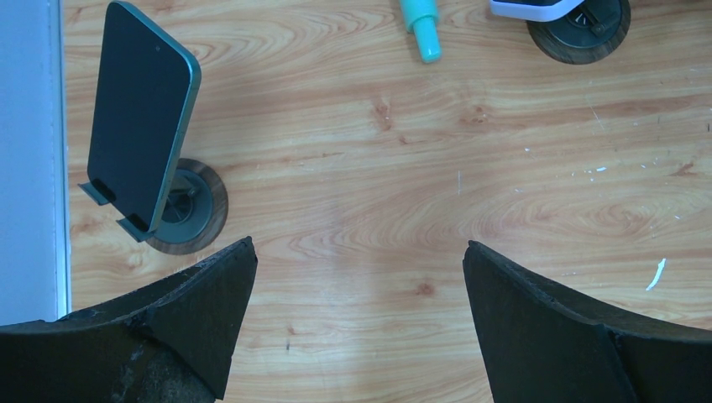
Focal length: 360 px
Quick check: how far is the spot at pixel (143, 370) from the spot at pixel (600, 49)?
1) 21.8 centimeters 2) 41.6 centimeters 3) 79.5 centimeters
2
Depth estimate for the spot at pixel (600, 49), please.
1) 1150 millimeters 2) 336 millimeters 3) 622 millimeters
2
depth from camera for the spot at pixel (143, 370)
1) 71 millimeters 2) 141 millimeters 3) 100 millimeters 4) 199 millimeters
1
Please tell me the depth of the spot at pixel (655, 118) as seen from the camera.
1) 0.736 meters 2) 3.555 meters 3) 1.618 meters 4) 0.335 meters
4
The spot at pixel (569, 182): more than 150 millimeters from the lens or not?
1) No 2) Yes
2
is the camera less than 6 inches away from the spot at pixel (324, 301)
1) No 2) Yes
1
